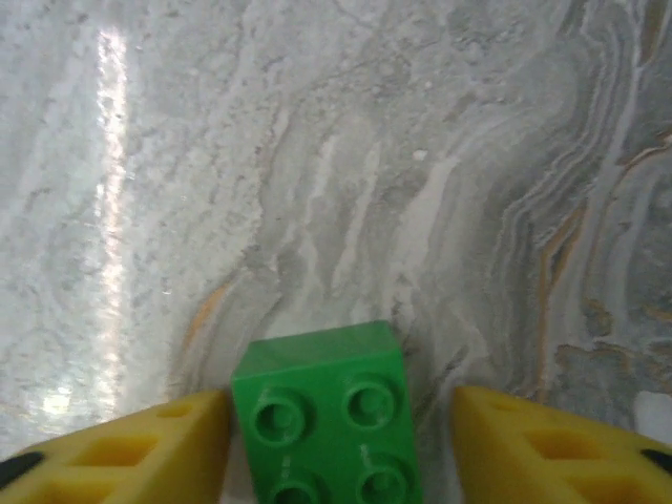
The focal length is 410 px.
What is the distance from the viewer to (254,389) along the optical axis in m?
0.072

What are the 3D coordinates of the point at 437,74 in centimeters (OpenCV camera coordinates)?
(2.1, -3.8, 8.7)

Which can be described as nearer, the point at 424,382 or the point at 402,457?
the point at 402,457

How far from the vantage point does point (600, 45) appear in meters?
0.087

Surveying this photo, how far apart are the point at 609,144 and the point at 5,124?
0.130m

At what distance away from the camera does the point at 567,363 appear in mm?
96

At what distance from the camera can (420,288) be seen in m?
0.092

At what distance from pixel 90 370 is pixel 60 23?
0.074 meters

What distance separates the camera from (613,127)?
3.53 inches

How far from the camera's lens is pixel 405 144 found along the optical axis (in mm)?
88

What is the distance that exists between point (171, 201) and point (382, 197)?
4.6 cm

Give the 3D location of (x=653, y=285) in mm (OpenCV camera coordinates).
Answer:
(74, 8, 95)

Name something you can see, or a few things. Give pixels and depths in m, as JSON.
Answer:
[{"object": "green brick", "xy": [324, 420], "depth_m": 0.073}]

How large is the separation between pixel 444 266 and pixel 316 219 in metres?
0.030

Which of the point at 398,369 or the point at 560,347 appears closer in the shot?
the point at 398,369

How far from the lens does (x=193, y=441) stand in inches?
2.78

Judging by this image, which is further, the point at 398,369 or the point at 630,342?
the point at 630,342

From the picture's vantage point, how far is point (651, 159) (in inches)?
3.58
